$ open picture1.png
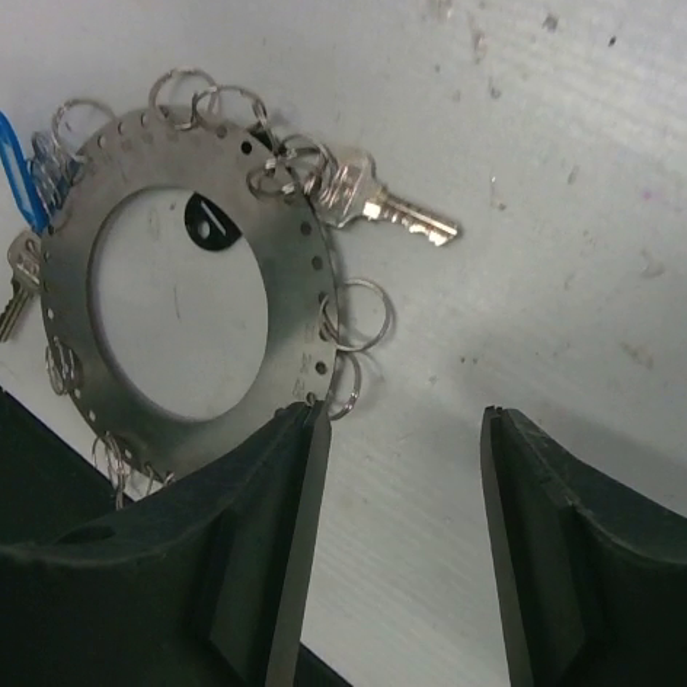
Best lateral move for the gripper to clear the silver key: right.
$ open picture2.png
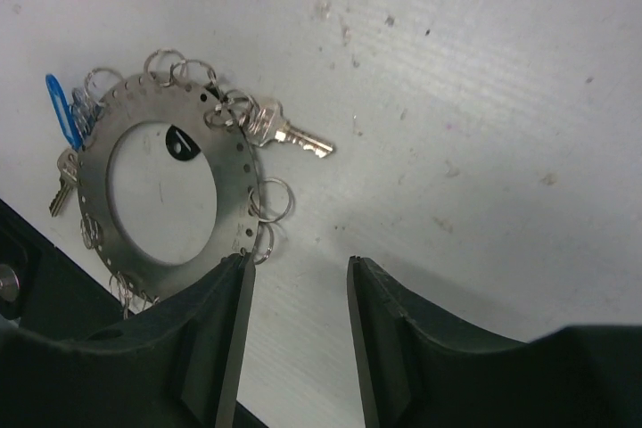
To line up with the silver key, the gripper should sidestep left.
